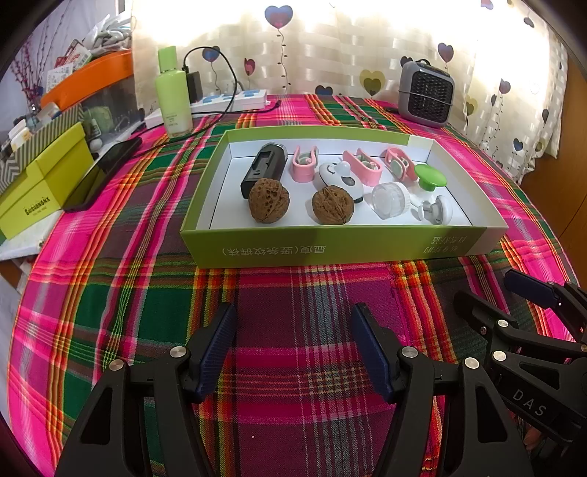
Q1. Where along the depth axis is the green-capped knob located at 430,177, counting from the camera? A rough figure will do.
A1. 16 cm.

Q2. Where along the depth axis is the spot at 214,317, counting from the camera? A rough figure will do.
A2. 10 cm.

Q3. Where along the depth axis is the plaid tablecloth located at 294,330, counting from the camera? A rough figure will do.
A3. 12 cm.

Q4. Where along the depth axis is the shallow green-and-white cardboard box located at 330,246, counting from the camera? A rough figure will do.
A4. 13 cm.

